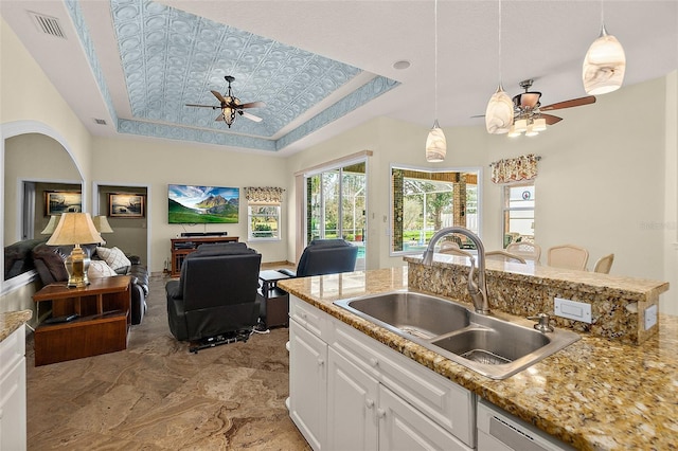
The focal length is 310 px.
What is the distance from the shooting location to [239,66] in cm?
443

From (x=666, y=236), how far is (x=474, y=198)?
8.40 ft

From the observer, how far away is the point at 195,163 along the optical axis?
7051 millimetres

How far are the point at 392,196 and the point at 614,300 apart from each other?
4033 millimetres

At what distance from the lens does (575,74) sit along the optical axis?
3.55m

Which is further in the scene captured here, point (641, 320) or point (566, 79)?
point (566, 79)

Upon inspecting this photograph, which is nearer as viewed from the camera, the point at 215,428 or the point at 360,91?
the point at 215,428

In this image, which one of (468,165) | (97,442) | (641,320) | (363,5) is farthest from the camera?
(468,165)

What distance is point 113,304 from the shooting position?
127 inches

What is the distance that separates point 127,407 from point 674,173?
577cm

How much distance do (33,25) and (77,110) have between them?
251cm

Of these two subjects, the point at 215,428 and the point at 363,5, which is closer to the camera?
the point at 215,428

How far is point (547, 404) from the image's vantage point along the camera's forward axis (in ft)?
2.30

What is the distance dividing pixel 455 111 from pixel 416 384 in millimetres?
4725

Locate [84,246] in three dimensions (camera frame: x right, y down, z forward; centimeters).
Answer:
(-372, 30, 445)

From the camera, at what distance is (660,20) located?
2625mm

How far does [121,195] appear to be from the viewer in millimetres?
6855

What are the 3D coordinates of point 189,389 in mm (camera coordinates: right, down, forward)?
(-1126, 1229, 2291)

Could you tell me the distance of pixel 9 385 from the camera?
123 centimetres

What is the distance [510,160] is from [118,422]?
580 centimetres

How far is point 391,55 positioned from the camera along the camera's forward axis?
3133 millimetres

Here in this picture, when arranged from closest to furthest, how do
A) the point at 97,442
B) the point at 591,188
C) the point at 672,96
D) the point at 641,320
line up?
the point at 641,320 → the point at 97,442 → the point at 672,96 → the point at 591,188

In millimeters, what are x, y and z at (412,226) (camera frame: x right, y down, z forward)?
(1300, 9, 5387)
